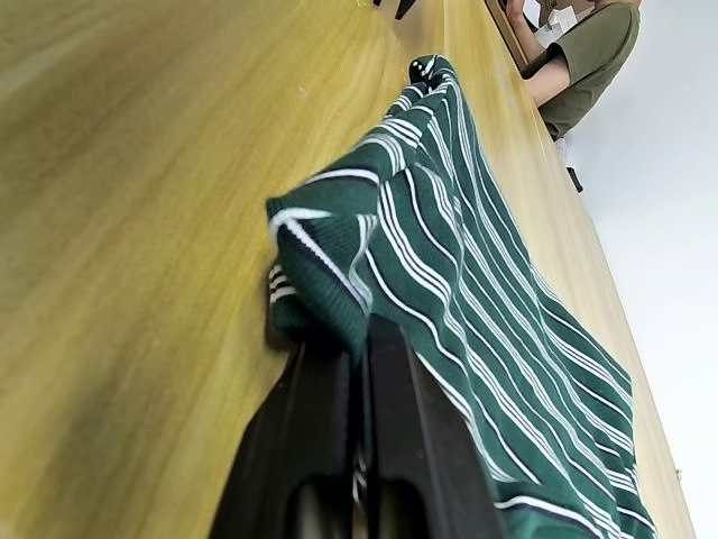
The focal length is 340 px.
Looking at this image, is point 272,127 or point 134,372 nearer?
point 134,372

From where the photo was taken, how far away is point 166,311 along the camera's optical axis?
3.17 inches

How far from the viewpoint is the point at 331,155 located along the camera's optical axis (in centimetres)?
14.7

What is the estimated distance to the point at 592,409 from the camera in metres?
0.27

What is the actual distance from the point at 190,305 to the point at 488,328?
0.509 feet

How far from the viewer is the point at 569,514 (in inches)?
5.54

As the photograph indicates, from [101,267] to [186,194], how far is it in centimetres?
3.0

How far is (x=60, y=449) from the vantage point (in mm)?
60

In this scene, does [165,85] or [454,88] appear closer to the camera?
[165,85]

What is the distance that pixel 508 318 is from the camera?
21.6cm

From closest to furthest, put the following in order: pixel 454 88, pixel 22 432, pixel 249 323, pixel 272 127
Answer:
pixel 22 432, pixel 249 323, pixel 272 127, pixel 454 88

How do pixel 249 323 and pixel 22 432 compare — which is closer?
pixel 22 432

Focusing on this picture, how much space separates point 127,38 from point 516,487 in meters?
0.20

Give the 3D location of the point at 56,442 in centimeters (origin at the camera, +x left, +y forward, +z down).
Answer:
(5.4, 6.0, 2.7)

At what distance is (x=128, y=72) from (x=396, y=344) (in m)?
0.10

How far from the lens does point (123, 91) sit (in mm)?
90

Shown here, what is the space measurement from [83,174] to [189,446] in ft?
0.21

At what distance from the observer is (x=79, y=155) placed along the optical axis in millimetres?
77

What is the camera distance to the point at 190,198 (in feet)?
0.31

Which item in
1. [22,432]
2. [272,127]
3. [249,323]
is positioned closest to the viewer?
[22,432]

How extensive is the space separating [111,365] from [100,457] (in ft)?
0.06

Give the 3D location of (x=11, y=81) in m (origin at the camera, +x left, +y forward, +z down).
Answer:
(0.075, 0.071, -0.045)

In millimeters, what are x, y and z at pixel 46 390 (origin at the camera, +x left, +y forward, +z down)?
(57, 61, 18)
